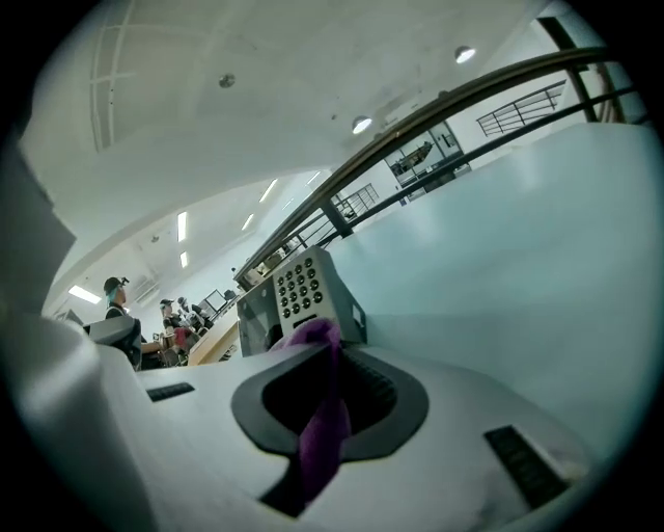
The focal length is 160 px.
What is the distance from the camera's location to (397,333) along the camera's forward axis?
13.5 cm

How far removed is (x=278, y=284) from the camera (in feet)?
0.530

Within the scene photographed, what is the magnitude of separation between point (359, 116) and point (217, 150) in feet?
9.528

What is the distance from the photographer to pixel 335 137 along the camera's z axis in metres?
3.904

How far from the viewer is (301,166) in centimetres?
319.1

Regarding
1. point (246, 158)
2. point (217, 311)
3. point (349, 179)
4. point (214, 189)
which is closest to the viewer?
point (349, 179)

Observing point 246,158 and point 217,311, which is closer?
point 246,158

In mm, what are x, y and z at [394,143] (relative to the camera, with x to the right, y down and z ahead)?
(226, -437, 475)

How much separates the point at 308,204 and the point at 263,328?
70.3cm

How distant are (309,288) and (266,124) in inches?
143.13

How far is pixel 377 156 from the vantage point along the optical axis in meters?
0.525

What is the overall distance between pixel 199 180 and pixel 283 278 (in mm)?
2450

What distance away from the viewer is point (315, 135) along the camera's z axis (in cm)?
335.0

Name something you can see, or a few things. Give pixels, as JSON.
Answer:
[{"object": "cloth", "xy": [323, 426]}]

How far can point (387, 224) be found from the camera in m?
0.459

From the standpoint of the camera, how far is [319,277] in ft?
0.456

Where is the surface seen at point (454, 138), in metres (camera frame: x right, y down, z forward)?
(4.784, -4.870, 4.246)

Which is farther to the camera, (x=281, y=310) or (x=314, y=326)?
(x=281, y=310)
